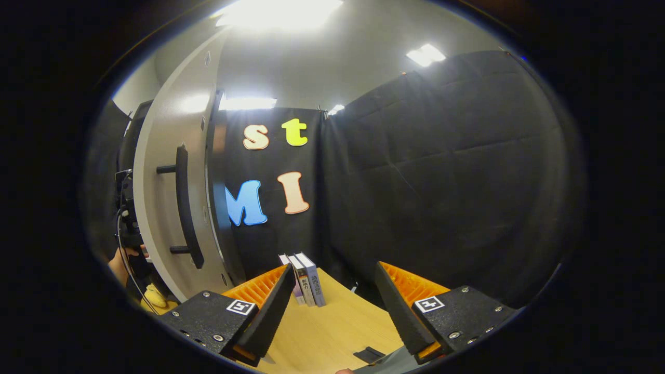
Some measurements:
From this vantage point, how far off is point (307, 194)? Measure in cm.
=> 109.1
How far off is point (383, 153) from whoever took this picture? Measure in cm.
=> 83.6
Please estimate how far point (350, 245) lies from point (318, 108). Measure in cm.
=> 129.9
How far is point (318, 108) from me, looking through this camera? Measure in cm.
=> 131.8
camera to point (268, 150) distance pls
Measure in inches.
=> 40.7
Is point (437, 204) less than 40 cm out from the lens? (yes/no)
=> No
